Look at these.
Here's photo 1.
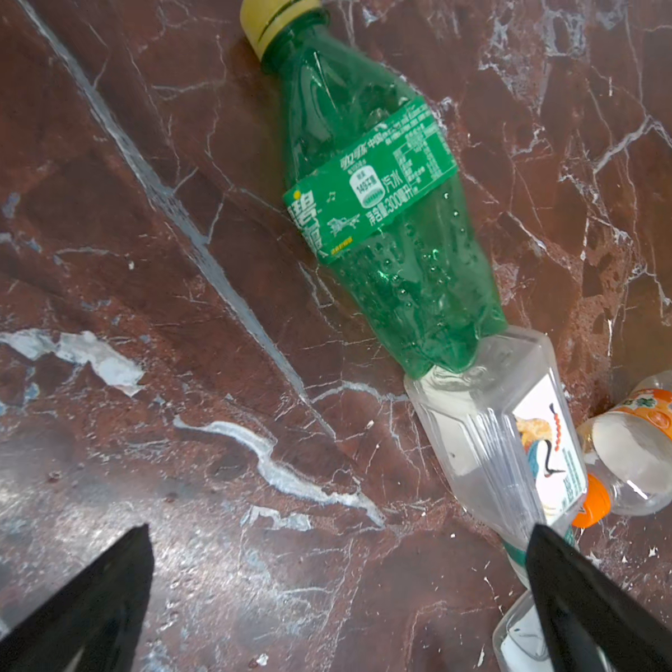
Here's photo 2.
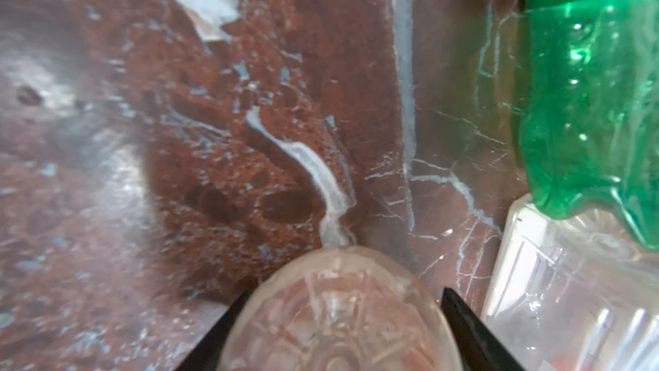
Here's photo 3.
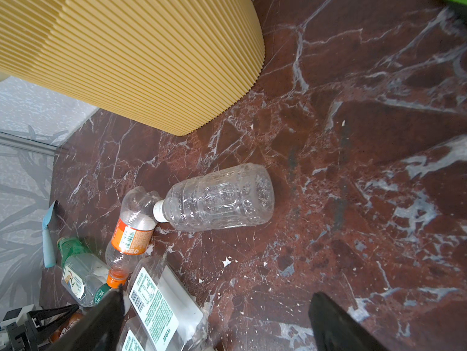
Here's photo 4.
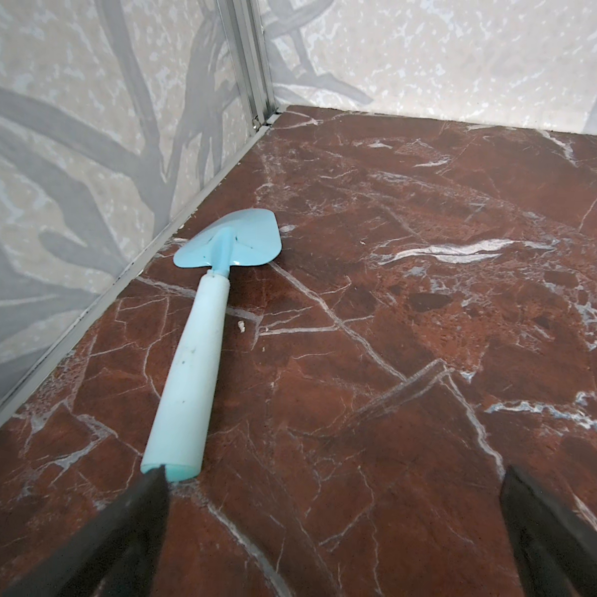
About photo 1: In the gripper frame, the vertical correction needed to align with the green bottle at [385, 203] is 6.4 centimeters up.
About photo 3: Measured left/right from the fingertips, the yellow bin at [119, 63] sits 8.4 centimeters to the left.
